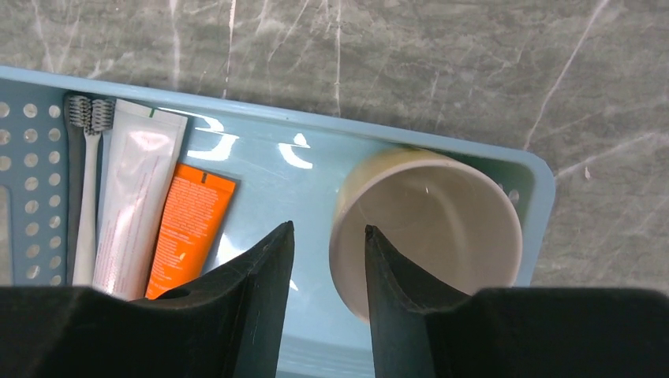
Query: Are the gripper fingertips closer than 6 centimetres to the orange toothpaste? Yes or no?
Result: no
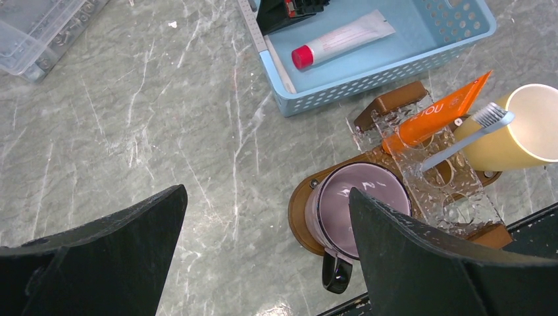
Query: Are the gripper fingertips closer than 10 centimetres to the toothpaste? Yes or no?
Result: no
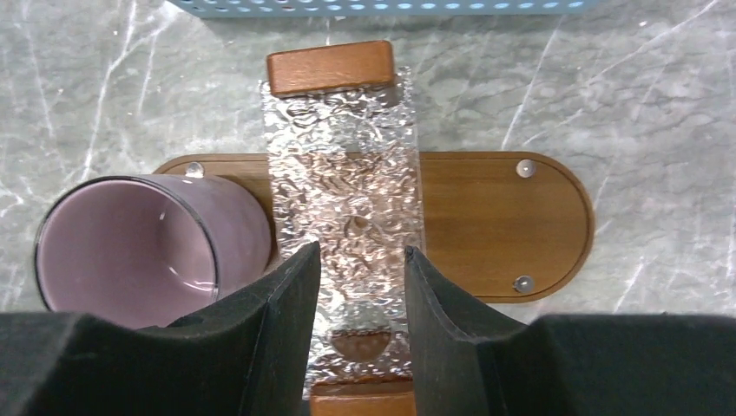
Query: Are the gripper fingertips closer than 9 centimetres to the purple cup at (130, 251)? Yes or no?
Result: no
